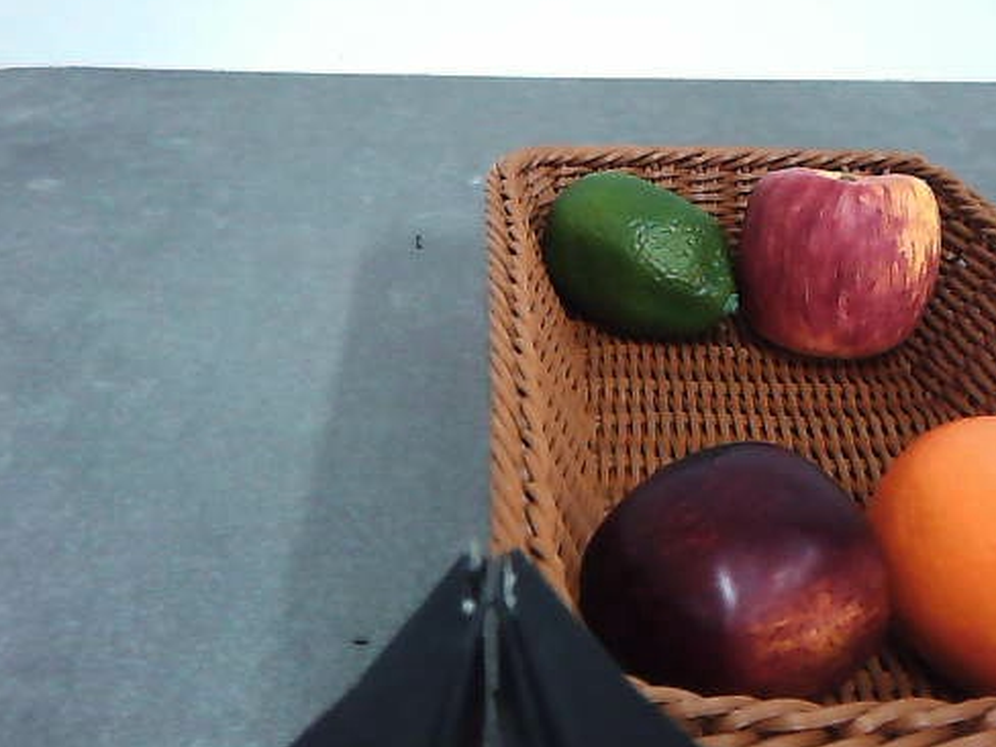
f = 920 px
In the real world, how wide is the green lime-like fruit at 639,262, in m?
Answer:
Somewhere near 0.058 metres.
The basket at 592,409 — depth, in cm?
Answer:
The camera is 33.2 centimetres from the basket at 592,409.
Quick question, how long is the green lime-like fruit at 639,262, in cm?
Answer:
Maybe 8.1 centimetres.
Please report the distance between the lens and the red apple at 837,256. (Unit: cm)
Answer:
Its depth is about 32.5 centimetres.
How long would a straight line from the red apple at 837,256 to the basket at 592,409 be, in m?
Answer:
0.101 metres or so.
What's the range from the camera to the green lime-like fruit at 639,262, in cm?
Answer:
It's roughly 34.6 centimetres from the lens.
